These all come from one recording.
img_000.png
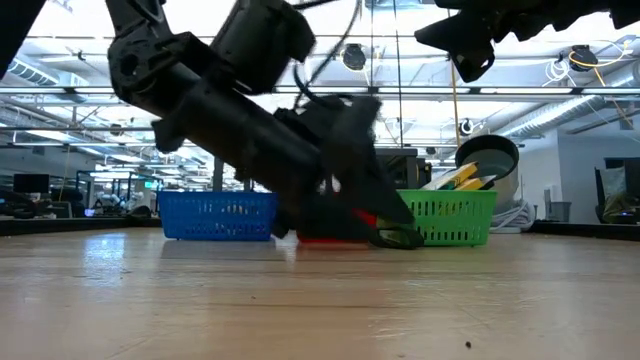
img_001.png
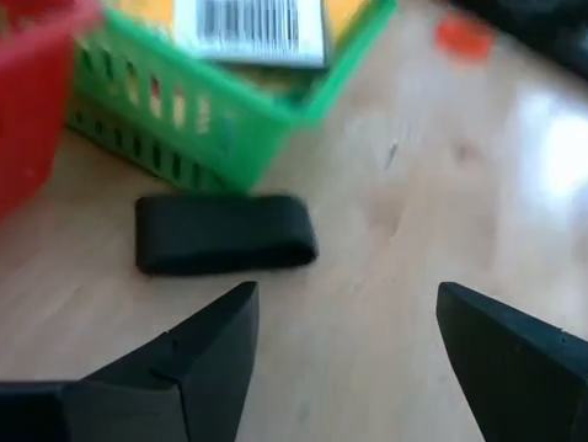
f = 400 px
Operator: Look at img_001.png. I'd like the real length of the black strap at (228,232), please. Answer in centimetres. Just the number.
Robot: 5
